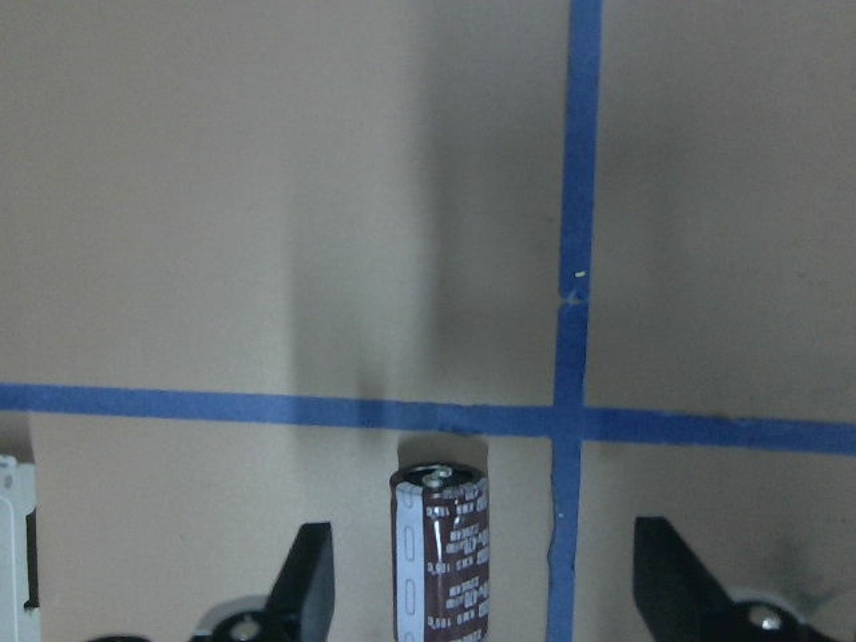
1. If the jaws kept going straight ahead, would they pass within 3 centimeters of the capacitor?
Yes.
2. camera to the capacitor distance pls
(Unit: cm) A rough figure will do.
18 centimeters.
